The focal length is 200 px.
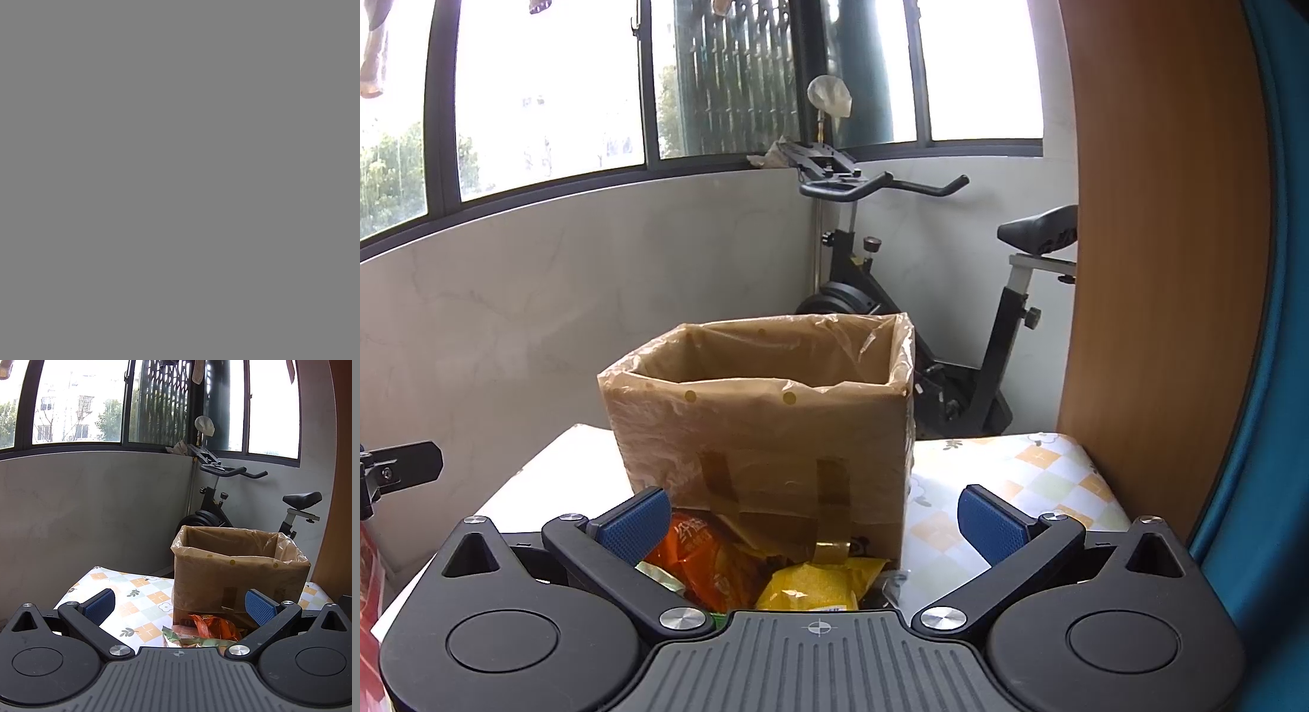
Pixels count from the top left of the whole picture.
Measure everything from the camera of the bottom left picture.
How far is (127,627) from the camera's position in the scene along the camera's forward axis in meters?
0.485

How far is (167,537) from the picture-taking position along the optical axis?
181.4 centimetres

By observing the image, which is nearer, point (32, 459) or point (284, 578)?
point (284, 578)

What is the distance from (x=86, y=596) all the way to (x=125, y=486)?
948mm

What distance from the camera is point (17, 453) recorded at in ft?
2.876

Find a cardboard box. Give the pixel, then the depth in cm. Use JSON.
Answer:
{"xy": [238, 577], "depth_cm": 40.6}

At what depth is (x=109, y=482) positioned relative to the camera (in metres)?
1.271

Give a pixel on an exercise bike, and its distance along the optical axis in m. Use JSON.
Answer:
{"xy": [210, 503], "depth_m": 1.457}

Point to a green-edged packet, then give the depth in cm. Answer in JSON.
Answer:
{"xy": [183, 641], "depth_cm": 32.6}

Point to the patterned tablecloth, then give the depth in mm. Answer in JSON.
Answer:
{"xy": [140, 598], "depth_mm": 611}

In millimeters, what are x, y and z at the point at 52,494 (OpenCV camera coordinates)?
(-719, -246, 1012)

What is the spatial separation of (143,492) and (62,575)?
83.4cm

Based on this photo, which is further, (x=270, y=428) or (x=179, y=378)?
(x=179, y=378)

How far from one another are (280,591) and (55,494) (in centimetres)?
118.7

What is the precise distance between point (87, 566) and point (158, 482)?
2.735ft

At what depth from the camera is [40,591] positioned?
42.17 inches

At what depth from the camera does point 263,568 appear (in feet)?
1.279

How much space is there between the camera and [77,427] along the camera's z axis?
1.146m

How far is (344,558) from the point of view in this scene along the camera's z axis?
63.3 centimetres

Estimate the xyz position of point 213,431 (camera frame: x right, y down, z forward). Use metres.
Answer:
(0.348, -0.971, 1.706)

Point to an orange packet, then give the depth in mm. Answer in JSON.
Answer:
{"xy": [214, 626], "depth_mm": 355}
